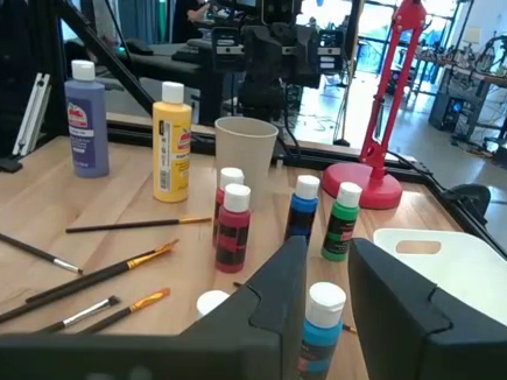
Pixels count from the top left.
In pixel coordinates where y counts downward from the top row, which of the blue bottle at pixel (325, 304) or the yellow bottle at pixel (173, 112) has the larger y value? the blue bottle
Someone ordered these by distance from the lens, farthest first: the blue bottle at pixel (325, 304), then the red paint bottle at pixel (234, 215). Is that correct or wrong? wrong
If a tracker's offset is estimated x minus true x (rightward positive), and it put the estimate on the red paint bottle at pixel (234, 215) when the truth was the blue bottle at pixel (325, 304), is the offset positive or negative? negative
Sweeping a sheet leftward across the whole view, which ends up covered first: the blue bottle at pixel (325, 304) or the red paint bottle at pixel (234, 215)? the blue bottle
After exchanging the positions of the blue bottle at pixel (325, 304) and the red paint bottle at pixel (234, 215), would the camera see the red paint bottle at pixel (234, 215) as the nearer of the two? yes
